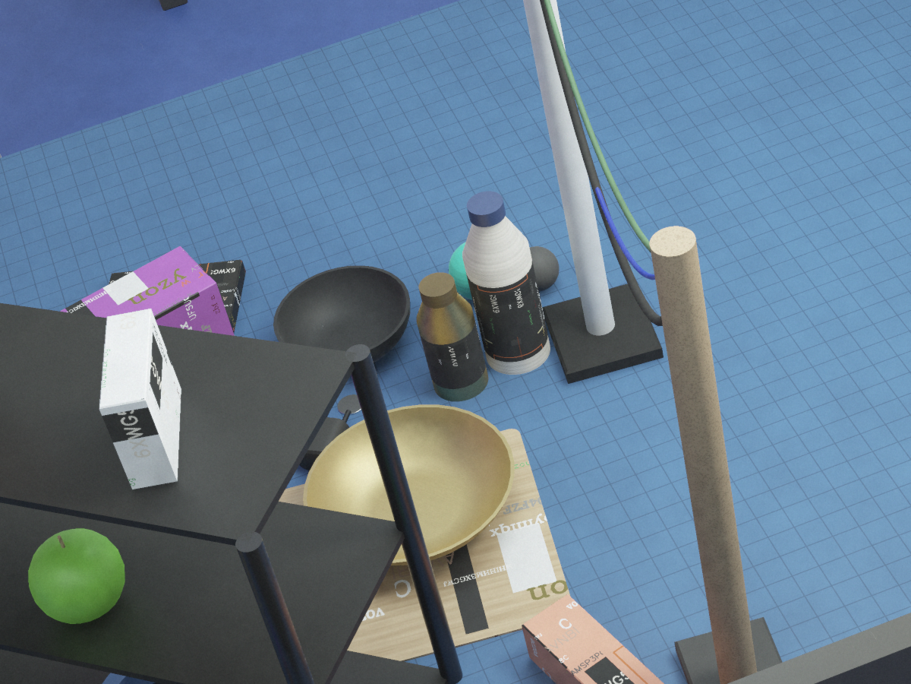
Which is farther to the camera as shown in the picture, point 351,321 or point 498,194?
point 351,321

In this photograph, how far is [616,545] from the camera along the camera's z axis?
1.666 metres

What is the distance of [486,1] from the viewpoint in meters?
2.256

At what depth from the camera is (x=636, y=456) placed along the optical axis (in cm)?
173.2

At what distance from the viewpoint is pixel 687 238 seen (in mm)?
1258

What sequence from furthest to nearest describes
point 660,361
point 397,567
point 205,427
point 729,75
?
point 729,75
point 660,361
point 397,567
point 205,427

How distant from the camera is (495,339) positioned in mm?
1805

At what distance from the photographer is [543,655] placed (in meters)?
1.567

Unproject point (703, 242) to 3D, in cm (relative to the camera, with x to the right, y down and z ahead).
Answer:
(22.0, -8.8, 190.9)

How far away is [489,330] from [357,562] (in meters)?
0.381

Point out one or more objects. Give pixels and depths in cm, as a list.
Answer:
- box (140, 399): 127.7 cm
- bowl (345, 311): 191.8 cm

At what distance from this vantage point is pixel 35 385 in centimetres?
141.5

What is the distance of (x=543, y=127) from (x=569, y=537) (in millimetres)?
536

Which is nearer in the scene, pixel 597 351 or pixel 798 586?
pixel 798 586

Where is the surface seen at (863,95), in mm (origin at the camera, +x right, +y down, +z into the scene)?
(384, -232, 2022)

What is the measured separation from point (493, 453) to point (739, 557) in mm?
336

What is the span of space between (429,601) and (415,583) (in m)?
0.020

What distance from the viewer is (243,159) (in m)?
2.129
